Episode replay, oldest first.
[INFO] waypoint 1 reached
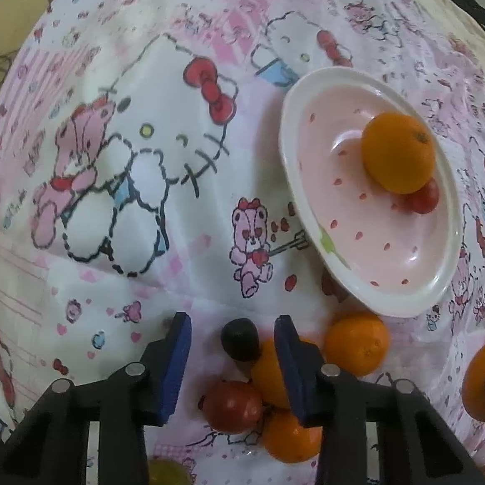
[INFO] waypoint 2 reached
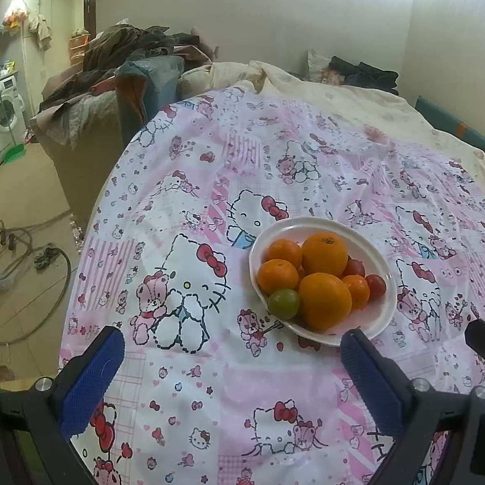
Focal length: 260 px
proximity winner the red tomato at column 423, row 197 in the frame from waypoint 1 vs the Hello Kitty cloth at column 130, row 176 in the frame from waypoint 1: The Hello Kitty cloth
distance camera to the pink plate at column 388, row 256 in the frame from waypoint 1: 17.3 cm
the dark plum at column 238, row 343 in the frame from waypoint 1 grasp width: 1.9 cm
